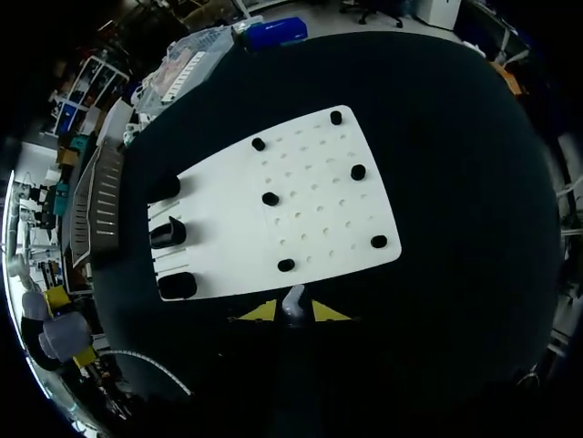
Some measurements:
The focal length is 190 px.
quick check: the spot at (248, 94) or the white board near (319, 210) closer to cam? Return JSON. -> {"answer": "white board near (319, 210)"}
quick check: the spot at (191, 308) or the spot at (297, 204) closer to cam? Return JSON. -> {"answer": "spot at (297, 204)"}
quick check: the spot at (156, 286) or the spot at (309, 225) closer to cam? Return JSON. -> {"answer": "spot at (309, 225)"}
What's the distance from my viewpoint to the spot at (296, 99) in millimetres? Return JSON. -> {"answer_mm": 184}
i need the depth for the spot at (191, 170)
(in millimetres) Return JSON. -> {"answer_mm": 204}
